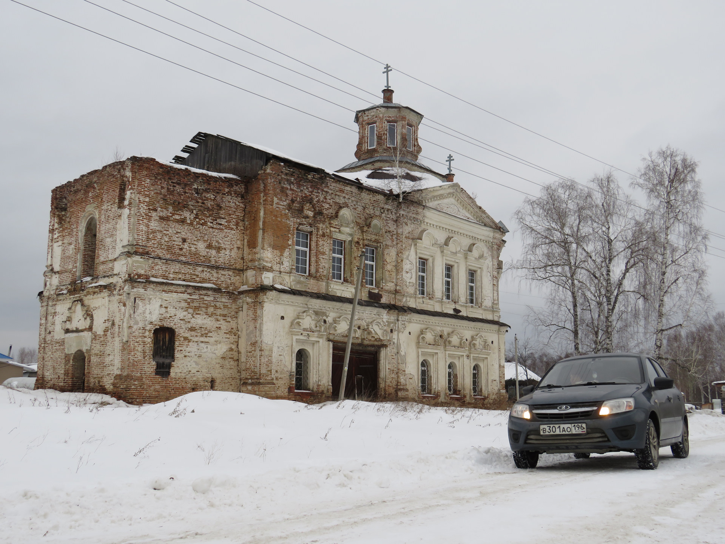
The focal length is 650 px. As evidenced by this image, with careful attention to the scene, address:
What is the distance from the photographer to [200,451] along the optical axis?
8.66 metres

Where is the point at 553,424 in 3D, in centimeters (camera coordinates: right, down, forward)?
(257, 204, 866)

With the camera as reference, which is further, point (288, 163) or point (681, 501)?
point (288, 163)

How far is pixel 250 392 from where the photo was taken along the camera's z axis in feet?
66.9

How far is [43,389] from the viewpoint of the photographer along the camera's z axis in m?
21.7

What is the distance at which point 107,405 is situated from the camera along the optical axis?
673 inches

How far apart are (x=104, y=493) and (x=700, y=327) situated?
28617mm

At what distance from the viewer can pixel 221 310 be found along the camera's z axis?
21.1 meters

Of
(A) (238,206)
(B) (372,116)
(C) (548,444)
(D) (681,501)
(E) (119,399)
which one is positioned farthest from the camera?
(B) (372,116)

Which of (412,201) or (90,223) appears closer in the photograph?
(90,223)

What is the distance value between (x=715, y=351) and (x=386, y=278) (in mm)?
52009

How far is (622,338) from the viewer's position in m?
27.2

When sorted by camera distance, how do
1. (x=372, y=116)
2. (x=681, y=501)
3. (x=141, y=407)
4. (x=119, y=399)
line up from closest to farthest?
(x=681, y=501) → (x=141, y=407) → (x=119, y=399) → (x=372, y=116)

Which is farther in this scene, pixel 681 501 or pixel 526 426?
pixel 526 426

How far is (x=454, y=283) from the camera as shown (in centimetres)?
2861

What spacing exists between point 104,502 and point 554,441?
5590 mm

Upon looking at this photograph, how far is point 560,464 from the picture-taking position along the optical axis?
9.77m

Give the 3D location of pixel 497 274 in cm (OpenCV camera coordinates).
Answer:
(640, 12, 3072)

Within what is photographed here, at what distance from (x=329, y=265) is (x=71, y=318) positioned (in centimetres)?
883

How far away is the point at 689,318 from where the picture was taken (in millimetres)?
27141

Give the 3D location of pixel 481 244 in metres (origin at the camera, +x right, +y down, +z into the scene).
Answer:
(5.53, -1.27, 29.98)

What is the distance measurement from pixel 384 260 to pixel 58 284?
467 inches

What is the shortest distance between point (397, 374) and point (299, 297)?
5.62 metres
